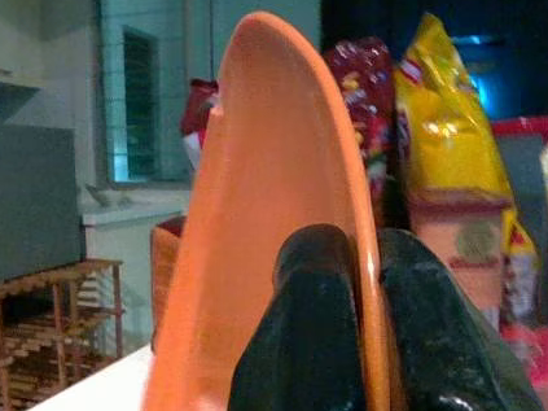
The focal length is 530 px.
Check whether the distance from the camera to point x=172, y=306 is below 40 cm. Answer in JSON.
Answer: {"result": true}
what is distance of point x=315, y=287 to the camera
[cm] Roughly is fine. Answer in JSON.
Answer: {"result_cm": 7}
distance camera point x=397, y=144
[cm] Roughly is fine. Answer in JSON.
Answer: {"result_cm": 41}
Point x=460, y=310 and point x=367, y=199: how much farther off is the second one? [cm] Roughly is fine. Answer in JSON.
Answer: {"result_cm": 2}
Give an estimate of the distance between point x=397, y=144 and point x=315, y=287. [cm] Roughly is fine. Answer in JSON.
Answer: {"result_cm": 35}
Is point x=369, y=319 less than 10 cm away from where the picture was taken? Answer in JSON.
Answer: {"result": true}
